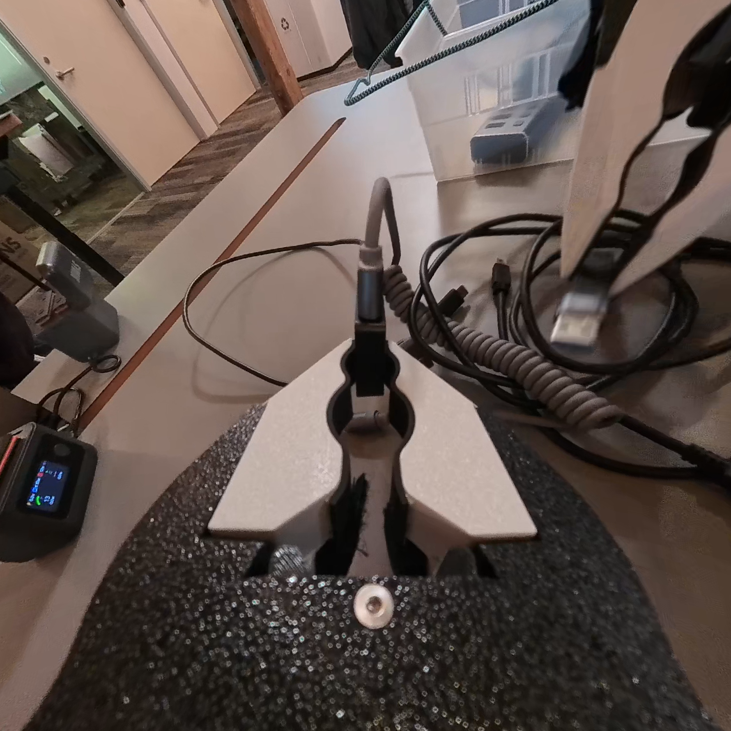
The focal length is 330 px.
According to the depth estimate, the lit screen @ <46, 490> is 21.6 centimetres from the camera.
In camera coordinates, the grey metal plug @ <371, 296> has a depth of 10.6 centimetres.
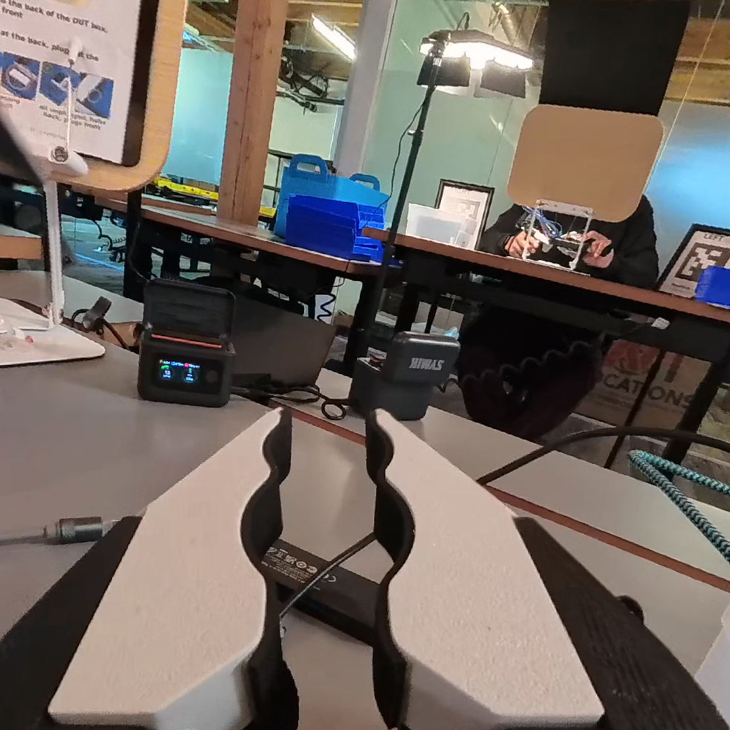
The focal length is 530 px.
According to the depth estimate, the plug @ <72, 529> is 23.2 centimetres from the camera.
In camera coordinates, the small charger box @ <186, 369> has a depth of 42.8 centimetres.
